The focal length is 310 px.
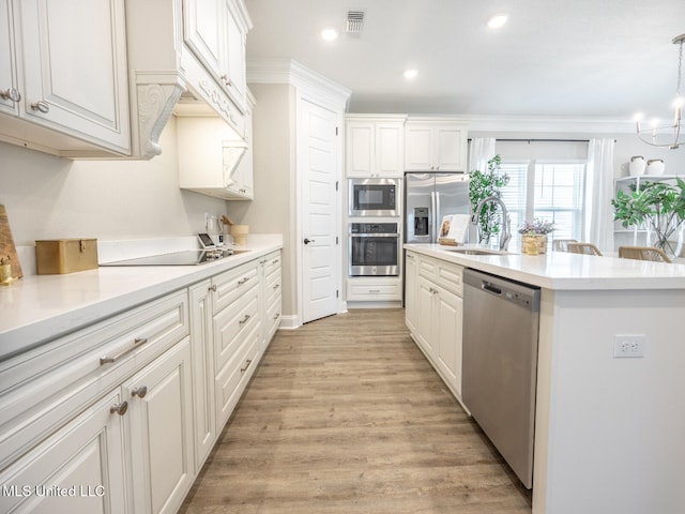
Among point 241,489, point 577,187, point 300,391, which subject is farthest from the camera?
point 577,187

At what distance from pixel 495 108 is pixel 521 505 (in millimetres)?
5057

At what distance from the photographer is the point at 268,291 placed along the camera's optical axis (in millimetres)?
2660

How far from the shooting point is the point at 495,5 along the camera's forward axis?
2.46m

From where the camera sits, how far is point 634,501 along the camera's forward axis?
109 centimetres

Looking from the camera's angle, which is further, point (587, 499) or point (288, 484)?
point (288, 484)

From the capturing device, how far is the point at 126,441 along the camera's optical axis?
0.79m

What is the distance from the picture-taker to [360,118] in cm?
429

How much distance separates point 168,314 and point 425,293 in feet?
6.35

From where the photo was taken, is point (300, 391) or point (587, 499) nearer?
point (587, 499)

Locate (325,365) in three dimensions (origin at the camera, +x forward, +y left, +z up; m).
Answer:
(2.50, 0.13, -0.87)

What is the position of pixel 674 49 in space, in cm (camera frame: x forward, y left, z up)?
(307, -327, 204)

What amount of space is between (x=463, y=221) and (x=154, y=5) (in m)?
2.56

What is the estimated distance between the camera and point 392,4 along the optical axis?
2.47m

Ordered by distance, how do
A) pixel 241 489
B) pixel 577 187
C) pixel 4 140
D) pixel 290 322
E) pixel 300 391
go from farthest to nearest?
pixel 577 187 → pixel 290 322 → pixel 300 391 → pixel 241 489 → pixel 4 140

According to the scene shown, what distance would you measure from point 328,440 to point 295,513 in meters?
0.42

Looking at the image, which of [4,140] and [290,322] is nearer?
[4,140]

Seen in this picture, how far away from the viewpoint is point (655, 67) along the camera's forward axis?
135 inches

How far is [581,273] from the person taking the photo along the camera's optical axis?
3.60 ft

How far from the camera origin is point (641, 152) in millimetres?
5250

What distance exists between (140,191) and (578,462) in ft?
7.93

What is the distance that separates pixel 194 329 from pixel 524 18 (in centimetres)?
340

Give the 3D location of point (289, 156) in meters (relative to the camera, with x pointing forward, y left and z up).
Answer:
(3.39, 0.58, 1.09)
